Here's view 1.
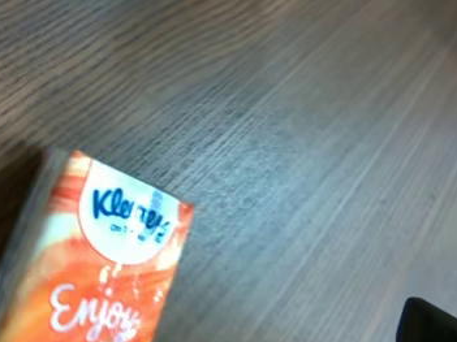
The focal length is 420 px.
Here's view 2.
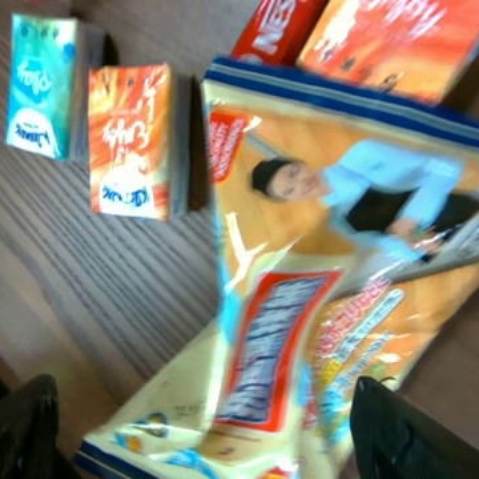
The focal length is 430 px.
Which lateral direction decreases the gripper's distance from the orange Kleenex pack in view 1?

left

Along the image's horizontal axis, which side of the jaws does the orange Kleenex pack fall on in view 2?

left

